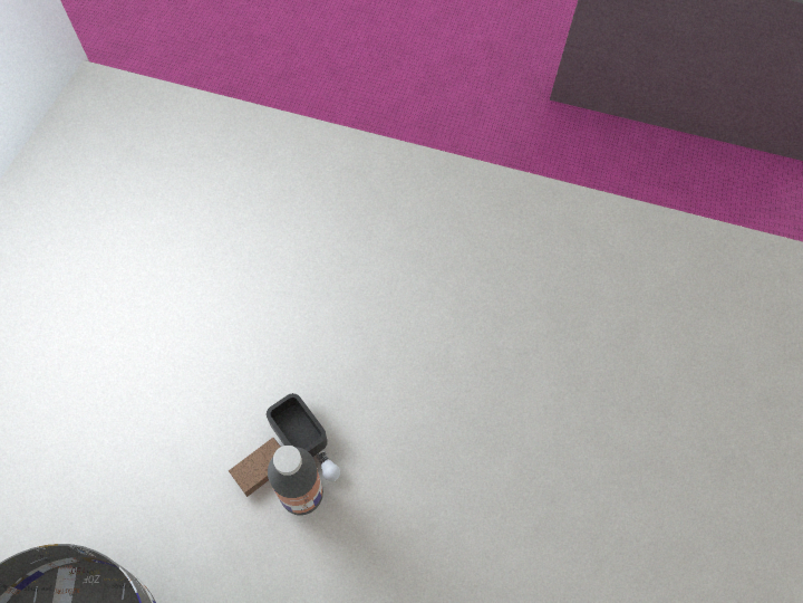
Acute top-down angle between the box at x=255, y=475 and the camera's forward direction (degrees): 47 deg
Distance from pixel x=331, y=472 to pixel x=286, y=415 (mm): 106 millimetres
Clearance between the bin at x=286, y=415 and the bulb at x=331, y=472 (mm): 5 millimetres
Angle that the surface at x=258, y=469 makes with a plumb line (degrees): 90 deg
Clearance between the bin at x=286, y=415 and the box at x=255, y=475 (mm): 5 millimetres
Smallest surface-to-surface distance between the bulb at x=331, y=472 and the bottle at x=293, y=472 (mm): 6 millimetres
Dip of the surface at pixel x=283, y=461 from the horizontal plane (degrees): 0 deg
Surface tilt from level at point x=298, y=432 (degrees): 0 deg
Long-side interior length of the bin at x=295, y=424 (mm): 69 millimetres
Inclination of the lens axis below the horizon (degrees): 62 deg
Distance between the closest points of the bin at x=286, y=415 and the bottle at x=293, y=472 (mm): 11 millimetres
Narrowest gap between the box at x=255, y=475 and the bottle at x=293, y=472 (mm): 12 millimetres
